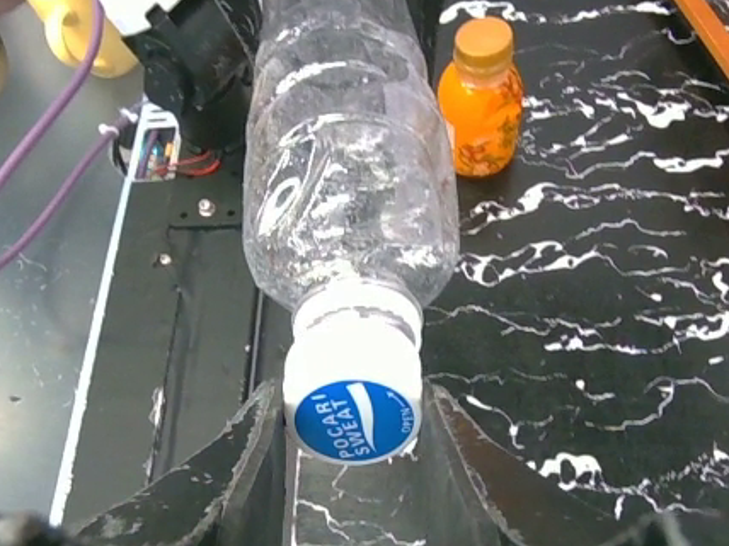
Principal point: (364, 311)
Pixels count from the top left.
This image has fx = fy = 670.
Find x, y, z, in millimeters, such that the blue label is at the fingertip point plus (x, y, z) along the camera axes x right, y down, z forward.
(1, 3, -13)
